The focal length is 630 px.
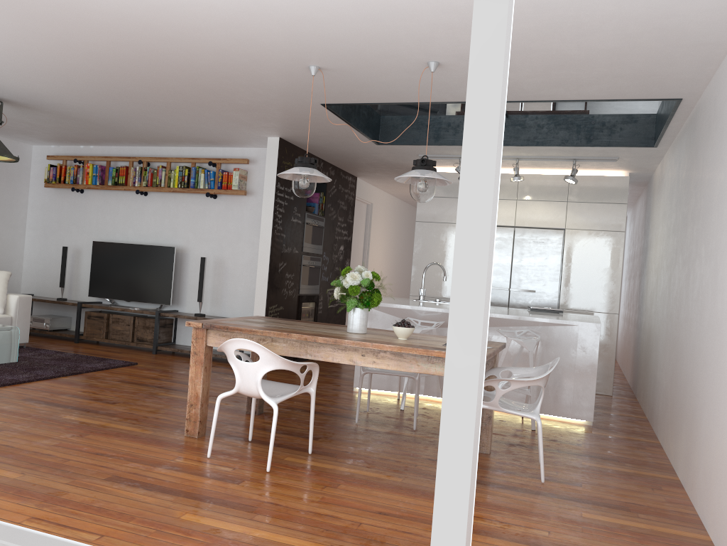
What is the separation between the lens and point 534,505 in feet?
10.7

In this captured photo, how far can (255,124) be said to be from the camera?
6211mm

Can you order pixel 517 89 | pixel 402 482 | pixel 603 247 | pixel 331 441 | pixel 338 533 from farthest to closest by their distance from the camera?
pixel 603 247
pixel 517 89
pixel 331 441
pixel 402 482
pixel 338 533

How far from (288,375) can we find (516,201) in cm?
329

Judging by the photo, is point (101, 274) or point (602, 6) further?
point (101, 274)

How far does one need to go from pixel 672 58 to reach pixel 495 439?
9.02 feet

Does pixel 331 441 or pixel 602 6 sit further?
pixel 331 441

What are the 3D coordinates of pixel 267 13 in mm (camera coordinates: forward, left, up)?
(3468, 530, 1426)

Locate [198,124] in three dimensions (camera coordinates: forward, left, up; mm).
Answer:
(6384, 1674, 1508)

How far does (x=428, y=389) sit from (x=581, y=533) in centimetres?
291

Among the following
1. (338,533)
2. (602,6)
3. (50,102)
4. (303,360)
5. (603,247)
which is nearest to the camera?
(338,533)

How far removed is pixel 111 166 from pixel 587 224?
5.90m

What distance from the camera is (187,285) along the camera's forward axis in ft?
25.1

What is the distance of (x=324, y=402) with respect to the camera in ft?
17.8

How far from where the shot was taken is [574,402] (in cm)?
529

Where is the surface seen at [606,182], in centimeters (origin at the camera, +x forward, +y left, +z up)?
(705, -272, 101)

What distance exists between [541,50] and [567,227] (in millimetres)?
3798

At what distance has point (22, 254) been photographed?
850 cm

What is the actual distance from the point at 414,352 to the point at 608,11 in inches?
78.8

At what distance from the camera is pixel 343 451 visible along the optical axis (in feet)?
13.0

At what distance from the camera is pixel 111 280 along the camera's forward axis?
7.80 m

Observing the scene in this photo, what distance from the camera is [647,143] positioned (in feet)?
19.0

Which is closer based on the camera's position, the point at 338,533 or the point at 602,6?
the point at 338,533
